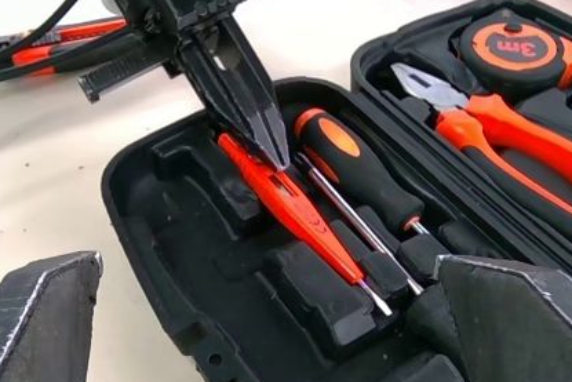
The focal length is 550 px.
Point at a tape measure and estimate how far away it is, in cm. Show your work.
Location: (517, 59)
Opposite edges: (464, 33), (568, 83)
Size in the image = sqrt((568 - 464)^2 + (83 - 33)^2) = 115 px
Actual size ≈ 6.3 cm
Distance from the camera = focal length * actual size / size in the image = 550 * 6.3 / 115 = 30.1 cm
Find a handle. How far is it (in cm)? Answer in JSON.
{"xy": [455, 124], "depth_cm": 26.7}
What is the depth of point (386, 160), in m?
0.264
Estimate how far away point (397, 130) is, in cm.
27.0
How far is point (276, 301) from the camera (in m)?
0.238
